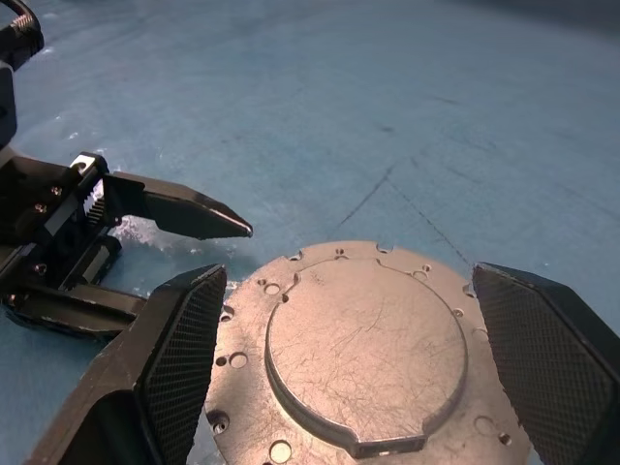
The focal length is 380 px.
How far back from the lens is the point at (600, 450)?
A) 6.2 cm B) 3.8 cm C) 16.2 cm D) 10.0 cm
A) 6.2 cm
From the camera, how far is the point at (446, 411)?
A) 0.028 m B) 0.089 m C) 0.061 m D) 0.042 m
B) 0.089 m
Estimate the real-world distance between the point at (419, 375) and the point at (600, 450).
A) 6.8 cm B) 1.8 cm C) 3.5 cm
C) 3.5 cm
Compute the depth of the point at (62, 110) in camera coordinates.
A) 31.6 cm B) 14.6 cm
A) 31.6 cm
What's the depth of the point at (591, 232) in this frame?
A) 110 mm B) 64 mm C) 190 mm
C) 190 mm
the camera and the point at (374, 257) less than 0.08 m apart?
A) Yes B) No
B) No
